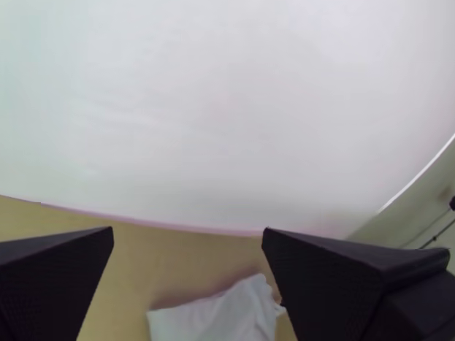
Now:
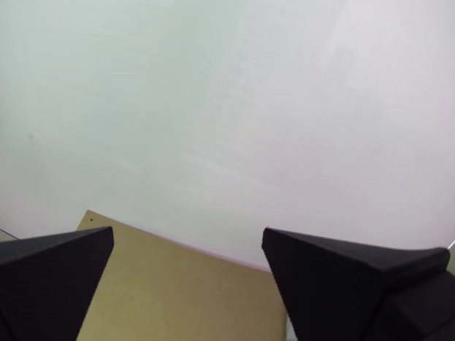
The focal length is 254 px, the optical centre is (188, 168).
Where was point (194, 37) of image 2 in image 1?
out of view
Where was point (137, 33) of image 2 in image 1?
out of view
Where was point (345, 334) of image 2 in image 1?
on the gripper
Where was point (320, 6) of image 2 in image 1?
out of view
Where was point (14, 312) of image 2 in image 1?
on the gripper
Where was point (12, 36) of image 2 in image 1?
out of view
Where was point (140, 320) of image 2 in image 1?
hidden
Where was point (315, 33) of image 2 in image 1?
out of view
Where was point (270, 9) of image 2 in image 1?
out of view
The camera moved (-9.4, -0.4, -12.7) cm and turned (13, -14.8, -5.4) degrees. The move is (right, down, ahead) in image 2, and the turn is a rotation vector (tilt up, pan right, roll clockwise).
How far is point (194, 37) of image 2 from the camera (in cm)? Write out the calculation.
In image 1: out of view, so can't triangulate
Depth by eye ≈ 38.3 cm
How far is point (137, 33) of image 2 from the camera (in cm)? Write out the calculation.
In image 1: out of view, so can't triangulate
Depth by eye ≈ 38.6 cm
